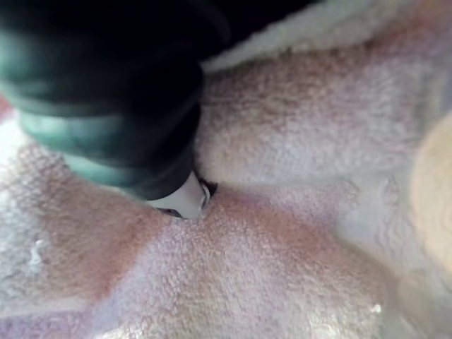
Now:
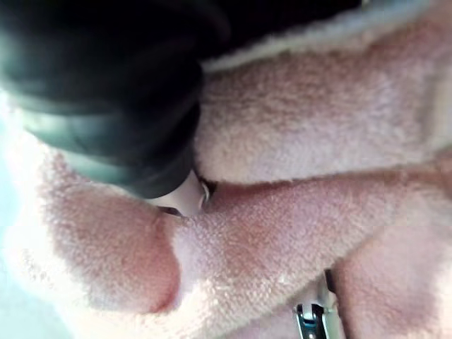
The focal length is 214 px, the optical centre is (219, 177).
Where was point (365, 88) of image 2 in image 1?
moved
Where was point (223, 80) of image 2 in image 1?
on the gripper
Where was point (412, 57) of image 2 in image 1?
moved
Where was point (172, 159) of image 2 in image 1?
on the gripper
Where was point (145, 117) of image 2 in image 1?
on the gripper
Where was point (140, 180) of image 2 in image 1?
on the gripper
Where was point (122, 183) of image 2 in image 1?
on the gripper
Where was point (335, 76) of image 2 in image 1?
moved
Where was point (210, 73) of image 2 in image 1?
on the gripper
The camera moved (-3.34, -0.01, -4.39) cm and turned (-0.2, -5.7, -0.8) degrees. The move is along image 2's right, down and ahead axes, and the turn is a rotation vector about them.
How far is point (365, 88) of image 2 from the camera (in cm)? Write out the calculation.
Match in image 1: it moved, so can't triangulate
Estimated depth ≈ 8.2 cm
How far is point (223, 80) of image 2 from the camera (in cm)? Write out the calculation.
Match in image 1: it moves with the camera, so can't triangulate
Estimated depth ≈ 8.1 cm
